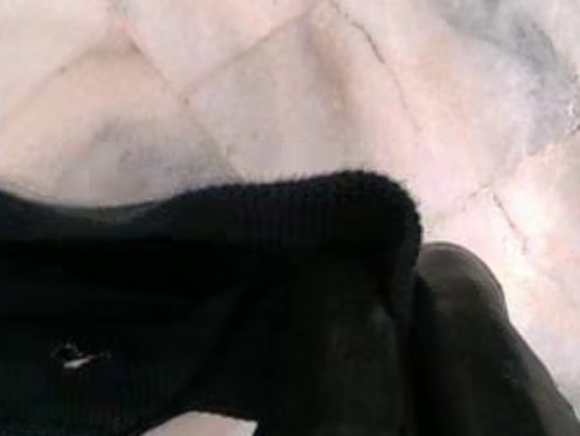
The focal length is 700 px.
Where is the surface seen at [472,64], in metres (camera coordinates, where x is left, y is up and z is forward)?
(-0.191, 0.161, 0.724)

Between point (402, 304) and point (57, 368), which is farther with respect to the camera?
point (57, 368)

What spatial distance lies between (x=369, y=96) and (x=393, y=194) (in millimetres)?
666

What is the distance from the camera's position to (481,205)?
27.32 inches

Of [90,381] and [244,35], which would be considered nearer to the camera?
[90,381]

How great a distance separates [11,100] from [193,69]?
0.206 meters

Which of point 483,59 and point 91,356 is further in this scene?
point 483,59

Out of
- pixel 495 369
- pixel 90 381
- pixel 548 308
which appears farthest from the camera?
pixel 548 308

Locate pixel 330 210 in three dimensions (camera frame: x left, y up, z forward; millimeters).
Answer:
(-4, 1, 75)

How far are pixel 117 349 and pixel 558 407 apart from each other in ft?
0.200

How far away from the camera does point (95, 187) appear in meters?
0.726

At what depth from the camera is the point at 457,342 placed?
68mm

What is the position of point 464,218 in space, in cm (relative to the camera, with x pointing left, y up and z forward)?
(-17.4, -0.1, 69.2)

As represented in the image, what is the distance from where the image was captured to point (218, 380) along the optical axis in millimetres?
96

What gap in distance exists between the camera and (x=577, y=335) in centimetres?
66.4

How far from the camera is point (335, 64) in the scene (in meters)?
0.736

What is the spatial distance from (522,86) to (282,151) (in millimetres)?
258

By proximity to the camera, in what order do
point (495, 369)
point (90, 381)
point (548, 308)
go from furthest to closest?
point (548, 308) > point (90, 381) > point (495, 369)

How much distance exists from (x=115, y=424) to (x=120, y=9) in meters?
0.743

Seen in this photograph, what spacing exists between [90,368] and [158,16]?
2.360 ft

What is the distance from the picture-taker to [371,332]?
0.066 meters

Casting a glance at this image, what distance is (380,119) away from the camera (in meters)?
0.719

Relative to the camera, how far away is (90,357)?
0.099m
